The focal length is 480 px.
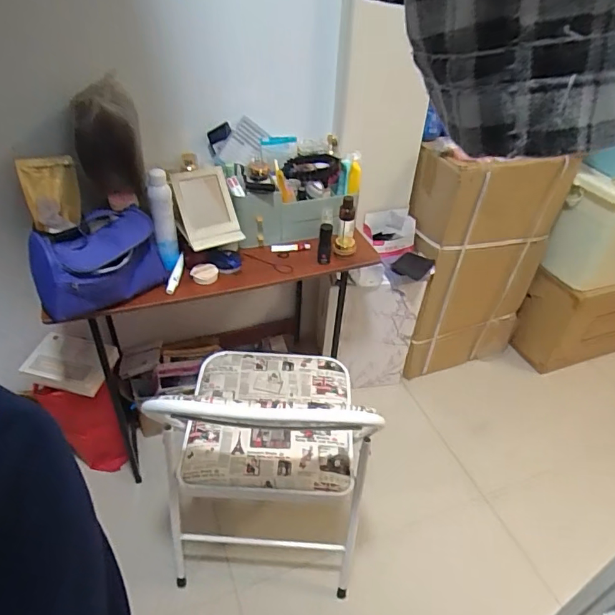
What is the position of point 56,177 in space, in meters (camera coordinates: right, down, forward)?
(-0.536, -0.278, 1.025)

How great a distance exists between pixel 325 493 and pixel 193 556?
1.582ft

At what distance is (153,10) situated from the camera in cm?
112.6

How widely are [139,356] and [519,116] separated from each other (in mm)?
1470

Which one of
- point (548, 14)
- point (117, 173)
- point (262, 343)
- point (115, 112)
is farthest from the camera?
point (262, 343)

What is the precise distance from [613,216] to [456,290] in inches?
19.72

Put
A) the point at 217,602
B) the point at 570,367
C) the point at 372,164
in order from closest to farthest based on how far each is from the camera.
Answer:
the point at 217,602 → the point at 372,164 → the point at 570,367

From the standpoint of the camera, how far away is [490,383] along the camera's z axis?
181.4cm

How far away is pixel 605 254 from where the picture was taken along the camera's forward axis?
1545mm

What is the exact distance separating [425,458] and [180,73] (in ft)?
4.588

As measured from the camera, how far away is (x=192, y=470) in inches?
40.66

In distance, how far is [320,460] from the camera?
106.5 cm

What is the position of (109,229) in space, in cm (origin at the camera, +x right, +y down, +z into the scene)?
(-38.7, -15.3, 93.9)

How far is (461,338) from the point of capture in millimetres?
1780

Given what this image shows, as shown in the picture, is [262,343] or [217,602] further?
[262,343]

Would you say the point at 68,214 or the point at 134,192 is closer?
the point at 68,214

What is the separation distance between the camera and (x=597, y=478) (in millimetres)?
1475

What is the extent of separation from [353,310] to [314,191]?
48.1 cm

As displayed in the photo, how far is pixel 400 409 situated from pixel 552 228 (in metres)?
0.795

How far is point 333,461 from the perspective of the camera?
3.506 ft

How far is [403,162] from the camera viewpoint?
56.38 inches

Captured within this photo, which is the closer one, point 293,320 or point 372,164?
point 372,164

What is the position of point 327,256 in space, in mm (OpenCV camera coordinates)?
(48, -121, 1148)
